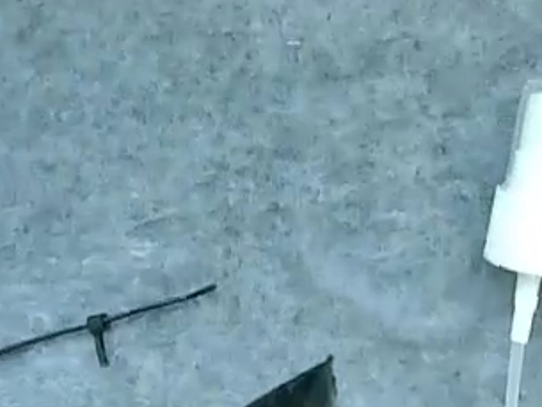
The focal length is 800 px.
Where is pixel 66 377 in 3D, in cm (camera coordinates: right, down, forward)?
(-5.5, 4.7, 22.2)

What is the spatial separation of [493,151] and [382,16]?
4.1cm

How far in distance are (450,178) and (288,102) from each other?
4.4cm

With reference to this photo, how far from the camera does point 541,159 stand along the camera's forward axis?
17.1 centimetres

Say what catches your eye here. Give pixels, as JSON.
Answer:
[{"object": "black cable tie", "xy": [98, 324]}]

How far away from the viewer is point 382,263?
19.8 centimetres

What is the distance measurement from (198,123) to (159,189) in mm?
20

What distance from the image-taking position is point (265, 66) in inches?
7.83

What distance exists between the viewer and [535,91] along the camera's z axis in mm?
175

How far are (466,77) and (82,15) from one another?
0.10 metres

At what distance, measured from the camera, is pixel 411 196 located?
195 mm

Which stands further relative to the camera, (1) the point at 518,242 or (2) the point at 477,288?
(2) the point at 477,288

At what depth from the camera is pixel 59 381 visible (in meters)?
0.22

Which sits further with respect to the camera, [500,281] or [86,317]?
[86,317]

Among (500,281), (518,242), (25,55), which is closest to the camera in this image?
(518,242)

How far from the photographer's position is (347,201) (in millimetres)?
198

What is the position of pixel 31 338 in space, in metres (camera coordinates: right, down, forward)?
(-0.064, 0.037, 0.222)

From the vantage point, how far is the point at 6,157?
218mm
